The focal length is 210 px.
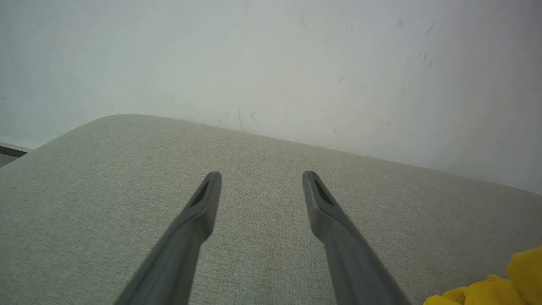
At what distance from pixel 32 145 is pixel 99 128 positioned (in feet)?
2.160

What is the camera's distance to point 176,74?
0.546 m

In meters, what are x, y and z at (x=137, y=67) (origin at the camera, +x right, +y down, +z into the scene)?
(-0.348, -0.207, 0.548)

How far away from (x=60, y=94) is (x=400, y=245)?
92.1cm

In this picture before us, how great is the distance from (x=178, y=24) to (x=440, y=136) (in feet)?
2.323

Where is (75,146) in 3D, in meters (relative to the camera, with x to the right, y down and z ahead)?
(-0.314, 0.000, 0.331)

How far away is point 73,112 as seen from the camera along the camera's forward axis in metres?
0.650

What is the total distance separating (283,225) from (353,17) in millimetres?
437

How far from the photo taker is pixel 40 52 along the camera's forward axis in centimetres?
55.6

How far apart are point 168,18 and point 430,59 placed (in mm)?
596

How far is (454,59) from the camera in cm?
44.5

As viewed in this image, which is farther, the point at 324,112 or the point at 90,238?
the point at 324,112

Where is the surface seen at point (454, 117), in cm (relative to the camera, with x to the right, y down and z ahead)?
(46.1, -7.3, 51.1)

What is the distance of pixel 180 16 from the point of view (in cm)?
47.2

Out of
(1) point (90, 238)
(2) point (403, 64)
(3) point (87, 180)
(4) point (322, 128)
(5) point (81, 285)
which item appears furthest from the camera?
(4) point (322, 128)

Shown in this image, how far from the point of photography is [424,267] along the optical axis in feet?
0.701

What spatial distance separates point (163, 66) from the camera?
21.20 inches

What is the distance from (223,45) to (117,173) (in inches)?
14.18

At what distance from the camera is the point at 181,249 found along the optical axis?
6.4 centimetres

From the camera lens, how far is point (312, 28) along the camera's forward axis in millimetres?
453

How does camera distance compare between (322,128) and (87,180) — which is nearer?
(87,180)

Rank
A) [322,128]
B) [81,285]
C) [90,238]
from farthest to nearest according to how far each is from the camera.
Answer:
[322,128], [90,238], [81,285]

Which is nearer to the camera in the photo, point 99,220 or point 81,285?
point 81,285
